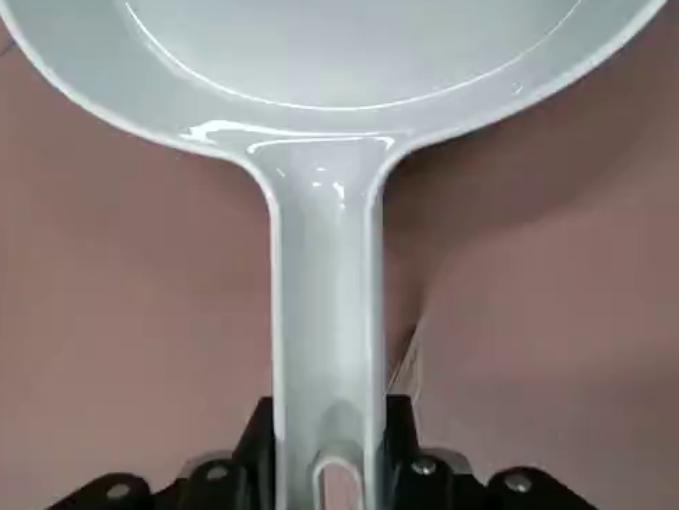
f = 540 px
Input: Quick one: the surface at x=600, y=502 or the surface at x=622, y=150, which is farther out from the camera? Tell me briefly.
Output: The surface at x=600, y=502 is further away.
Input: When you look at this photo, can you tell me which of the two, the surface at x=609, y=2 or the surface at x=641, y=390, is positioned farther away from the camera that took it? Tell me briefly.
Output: That's the surface at x=641, y=390.
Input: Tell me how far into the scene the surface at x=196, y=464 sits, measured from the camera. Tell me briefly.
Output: I'd say 113 mm.
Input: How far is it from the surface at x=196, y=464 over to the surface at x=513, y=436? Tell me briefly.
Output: Around 151 mm, point to point.
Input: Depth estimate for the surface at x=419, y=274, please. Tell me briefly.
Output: About 211 mm from the camera.
